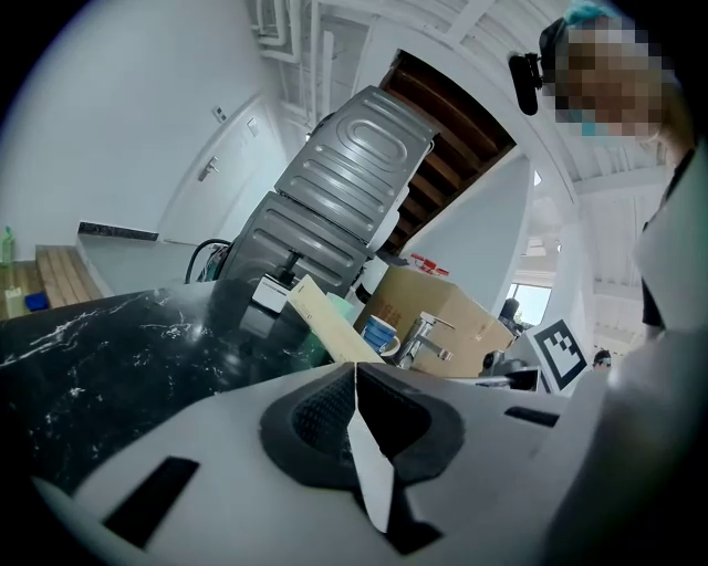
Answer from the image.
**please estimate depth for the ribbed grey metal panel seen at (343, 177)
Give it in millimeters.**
631 millimeters.

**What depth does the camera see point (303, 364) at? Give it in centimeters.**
22.2 centimeters.

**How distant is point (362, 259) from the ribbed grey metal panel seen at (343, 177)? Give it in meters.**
0.358 meters.

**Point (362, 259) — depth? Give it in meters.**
0.690 meters.

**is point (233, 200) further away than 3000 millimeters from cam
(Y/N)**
N.

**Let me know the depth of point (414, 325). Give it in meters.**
0.448 meters.

